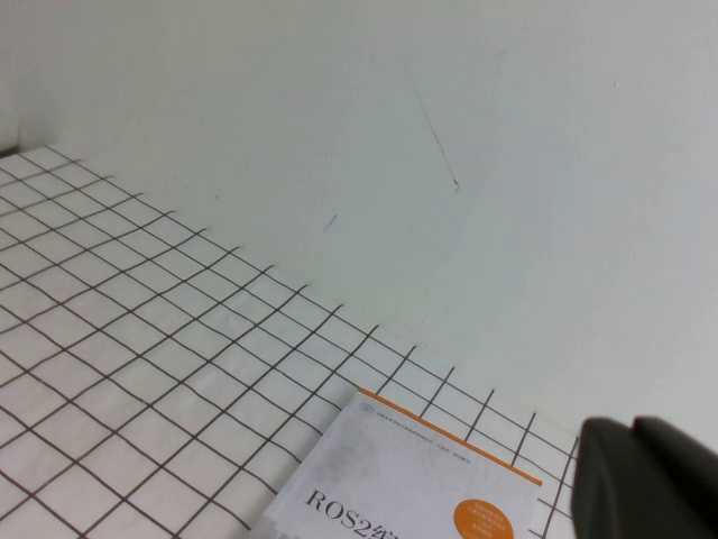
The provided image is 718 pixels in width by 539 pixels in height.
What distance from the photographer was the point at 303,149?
0.722m

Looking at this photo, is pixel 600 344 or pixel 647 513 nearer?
pixel 647 513

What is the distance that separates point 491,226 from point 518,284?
65mm

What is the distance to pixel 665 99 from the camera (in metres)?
0.551

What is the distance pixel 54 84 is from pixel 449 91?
1.668 feet

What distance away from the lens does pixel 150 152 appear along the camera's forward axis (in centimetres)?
82.0

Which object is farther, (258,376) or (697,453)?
(258,376)

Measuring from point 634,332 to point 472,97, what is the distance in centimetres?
26.7

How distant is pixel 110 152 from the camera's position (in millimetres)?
848

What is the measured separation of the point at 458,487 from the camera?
58.6cm

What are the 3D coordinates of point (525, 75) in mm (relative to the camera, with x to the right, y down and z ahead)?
(145, -180, 591)

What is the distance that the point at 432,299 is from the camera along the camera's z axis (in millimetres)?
725

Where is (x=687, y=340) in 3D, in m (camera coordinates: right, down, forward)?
(0.301, 0.052, 0.625)

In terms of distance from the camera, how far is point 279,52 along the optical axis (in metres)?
0.686

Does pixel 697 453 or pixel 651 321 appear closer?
pixel 697 453

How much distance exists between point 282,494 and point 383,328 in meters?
0.274

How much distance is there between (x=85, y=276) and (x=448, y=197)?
371 millimetres

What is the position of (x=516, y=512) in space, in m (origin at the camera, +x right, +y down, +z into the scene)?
(0.136, 0.194, 0.583)

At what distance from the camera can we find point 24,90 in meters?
0.869

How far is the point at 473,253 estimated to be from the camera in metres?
0.683

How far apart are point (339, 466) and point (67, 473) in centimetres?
21.0
